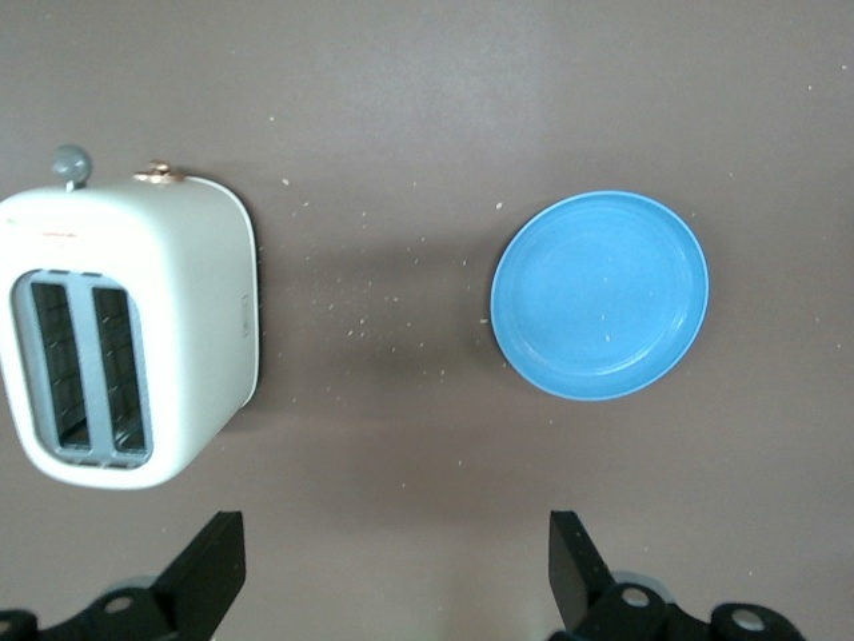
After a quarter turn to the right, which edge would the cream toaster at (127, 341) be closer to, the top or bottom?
top
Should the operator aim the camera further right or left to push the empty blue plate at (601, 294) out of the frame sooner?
left
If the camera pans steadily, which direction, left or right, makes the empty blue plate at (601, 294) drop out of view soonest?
left
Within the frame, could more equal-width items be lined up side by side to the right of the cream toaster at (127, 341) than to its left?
yes
